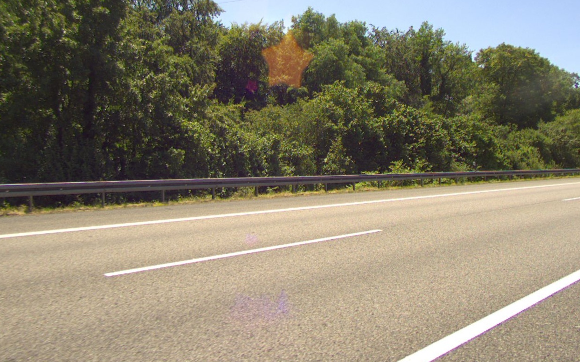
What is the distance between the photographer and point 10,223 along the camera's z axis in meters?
9.33

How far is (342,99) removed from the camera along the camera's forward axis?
99.2 ft

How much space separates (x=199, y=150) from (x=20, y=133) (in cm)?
718

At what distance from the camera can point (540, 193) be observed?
2008 cm

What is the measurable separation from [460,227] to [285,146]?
14.6 meters

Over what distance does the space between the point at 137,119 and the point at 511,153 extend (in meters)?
36.4

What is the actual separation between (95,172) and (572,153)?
2109 inches

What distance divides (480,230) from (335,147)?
17.2 m

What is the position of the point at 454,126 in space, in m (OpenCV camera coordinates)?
(12.75, -4.13, 37.21)

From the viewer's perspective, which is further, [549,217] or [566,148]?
[566,148]

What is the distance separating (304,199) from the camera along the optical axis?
1572 centimetres

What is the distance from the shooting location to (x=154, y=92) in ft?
58.0

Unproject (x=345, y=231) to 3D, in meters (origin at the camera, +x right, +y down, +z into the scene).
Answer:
(1.05, 0.94, 9.18)

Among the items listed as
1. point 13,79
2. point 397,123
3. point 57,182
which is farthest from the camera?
point 397,123

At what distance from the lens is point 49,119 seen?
1634cm

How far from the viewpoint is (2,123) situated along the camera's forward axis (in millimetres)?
15317

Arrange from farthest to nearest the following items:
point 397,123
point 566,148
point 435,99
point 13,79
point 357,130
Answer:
point 435,99, point 566,148, point 397,123, point 357,130, point 13,79

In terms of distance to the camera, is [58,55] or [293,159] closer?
[58,55]

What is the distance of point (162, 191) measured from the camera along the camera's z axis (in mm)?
16632

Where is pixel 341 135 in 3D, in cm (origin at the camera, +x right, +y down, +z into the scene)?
(287, -247, 2644)

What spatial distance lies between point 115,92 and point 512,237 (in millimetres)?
13835

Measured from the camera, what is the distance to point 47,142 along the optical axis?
14661 millimetres
